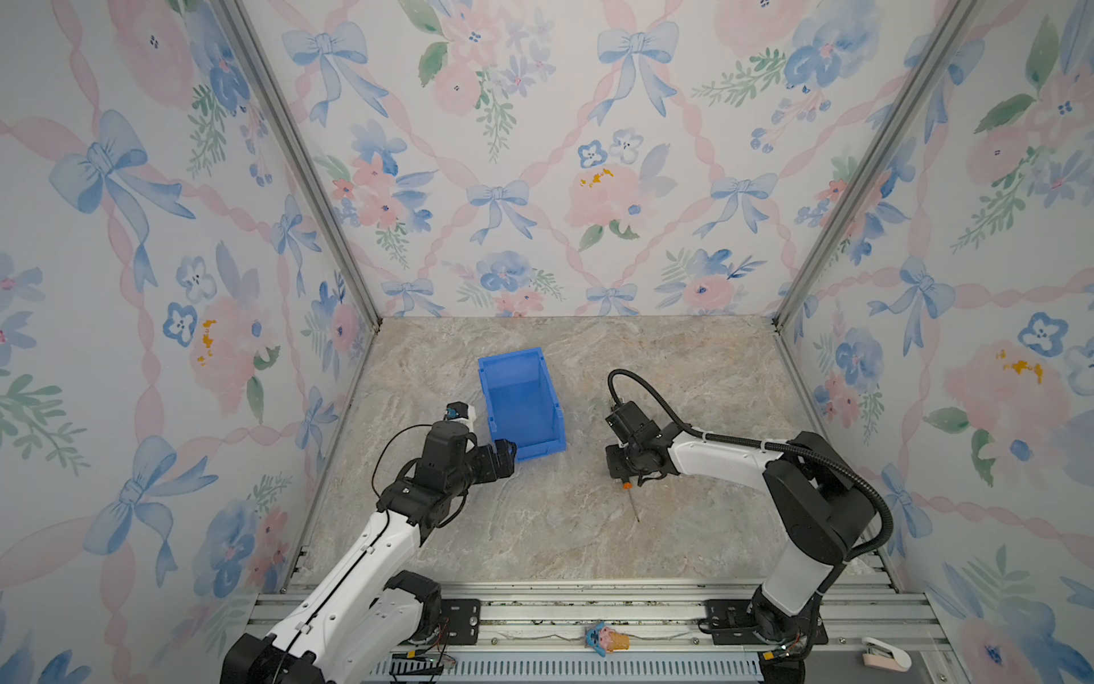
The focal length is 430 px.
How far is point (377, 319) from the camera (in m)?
1.239
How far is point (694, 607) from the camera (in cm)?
78.0
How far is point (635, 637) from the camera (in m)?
0.739
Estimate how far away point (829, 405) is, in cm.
105.8
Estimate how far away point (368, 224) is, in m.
1.024
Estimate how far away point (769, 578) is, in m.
0.632
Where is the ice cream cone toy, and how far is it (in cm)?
(604, 640), 71.1 cm
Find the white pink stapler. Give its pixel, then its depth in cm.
(877, 653), 71.0 cm
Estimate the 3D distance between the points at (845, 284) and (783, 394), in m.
0.294
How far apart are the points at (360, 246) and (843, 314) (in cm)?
118.8
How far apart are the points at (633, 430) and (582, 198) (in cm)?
55.7
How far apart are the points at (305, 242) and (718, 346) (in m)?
1.045
